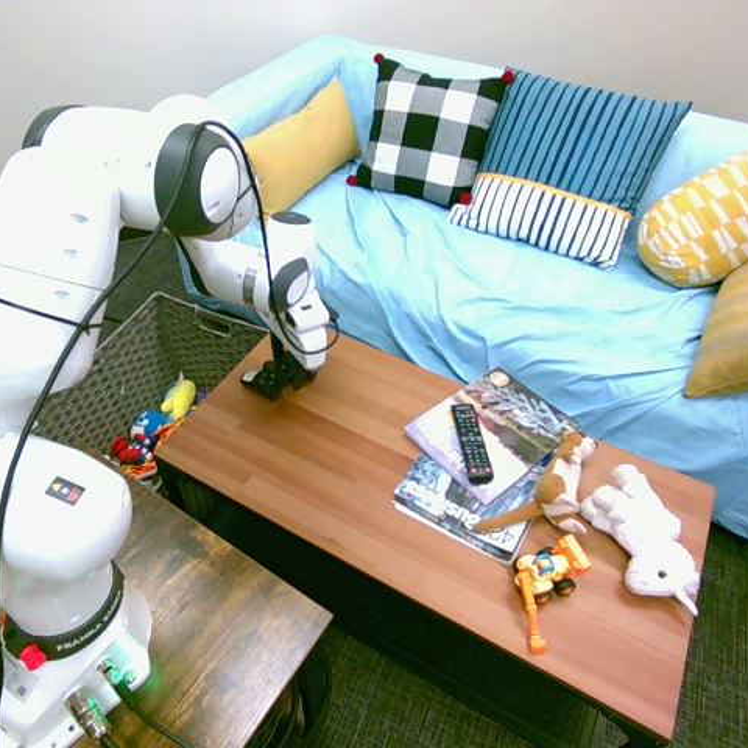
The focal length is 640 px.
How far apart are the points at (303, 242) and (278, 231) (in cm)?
4.5
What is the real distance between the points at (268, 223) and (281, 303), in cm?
13.9
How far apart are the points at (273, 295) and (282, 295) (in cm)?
1.5
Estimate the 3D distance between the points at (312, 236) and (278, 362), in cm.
31.3
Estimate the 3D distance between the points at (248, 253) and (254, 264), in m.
0.028
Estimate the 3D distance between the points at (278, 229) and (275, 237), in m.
0.015
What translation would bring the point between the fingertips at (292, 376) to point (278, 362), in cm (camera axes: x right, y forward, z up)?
-2.9, 1.1, 2.8
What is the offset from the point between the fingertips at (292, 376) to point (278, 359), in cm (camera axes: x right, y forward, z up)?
-2.8, 0.6, 3.4
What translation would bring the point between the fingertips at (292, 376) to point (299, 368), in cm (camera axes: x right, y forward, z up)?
1.8, -8.0, 1.5
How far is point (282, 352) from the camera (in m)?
1.269
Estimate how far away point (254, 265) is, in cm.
98.6
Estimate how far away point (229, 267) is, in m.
0.995
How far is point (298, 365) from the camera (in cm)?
118.8
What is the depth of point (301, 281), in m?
1.012
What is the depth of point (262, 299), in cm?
99.2
